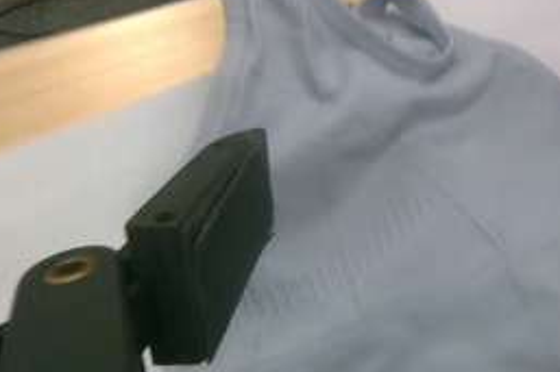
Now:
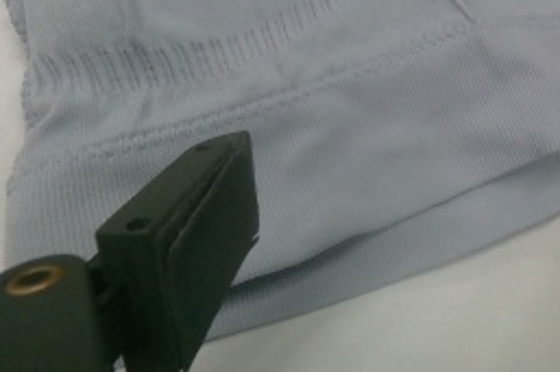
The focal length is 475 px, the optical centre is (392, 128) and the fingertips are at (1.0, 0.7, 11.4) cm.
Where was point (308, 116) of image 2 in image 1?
[378, 343]
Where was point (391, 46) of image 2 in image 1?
[441, 279]
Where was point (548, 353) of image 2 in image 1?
out of view
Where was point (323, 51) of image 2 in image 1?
[389, 284]
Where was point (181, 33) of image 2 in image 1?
[282, 273]
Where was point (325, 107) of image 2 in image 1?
[391, 335]
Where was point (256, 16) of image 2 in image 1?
[337, 253]
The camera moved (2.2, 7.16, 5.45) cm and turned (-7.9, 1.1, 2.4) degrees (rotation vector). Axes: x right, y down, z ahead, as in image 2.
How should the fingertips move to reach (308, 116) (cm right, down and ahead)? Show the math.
Same point in image 1: (378, 343)
Lens distortion: small
Without the rotation = (378, 343) rotated by (7.9, -1.1, -2.4) degrees = (377, 269)
Parallax in y = 269 - 116 = 153 px
Pixels from centre = 269 - 128 = 141 px
Depth = (focal length * move down - pixels from centre * move ahead) / parallax = (475 * 7.16 - 141 * 5.45) / 153 = (3401 - 768.45) / 153 = 2632.55 / 153 = 17.2 cm
Right of the camera = (x - centre x) * depth / focal length = (308 - 392) * 17.2 / 475 = -3.0 cm
Down from the camera = (y - centre y) * depth / focal length = (116 - 128) * 17.2 / 475 = -0.4 cm
From the fingertips = (right, down, depth) - fingertips = (-3.0, -0.4, 17.2) - (1.0, 0.7, 11.4) = (-4.0, -1.1, 5.8) cm
Would closing now pinch that exact spot? no
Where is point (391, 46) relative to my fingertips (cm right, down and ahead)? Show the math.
Same point in image 1: (441, 279)
Lens distortion: small
Without the rotation = (441, 279) rotated by (7.9, -1.1, -2.4) degrees = (435, 207)
Parallax in y = 207 - 46 = 161 px
Pixels from centre = 207 - 128 = 79 px
Depth = (focal length * move down - pixels from centre * move ahead) / parallax = (475 * 7.16 - 79 * 5.45) / 161 = (3401 - 430.55) / 161 = 2970.45 / 161 = 18.4 cm
Right of the camera = (x - centre x) * depth / focal length = (391 - 392) * 18.4 / 475 = 0.0 cm
Down from the camera = (y - centre y) * depth / focal length = (46 - 128) * 18.4 / 475 = -3.2 cm
From the fingertips = (right, down, depth) - fingertips = (0.0, -3.2, 18.4) - (1.0, 0.7, 11.4) = (-1.0, -3.9, 7.0) cm
Would closing now pinch that exact spot? no
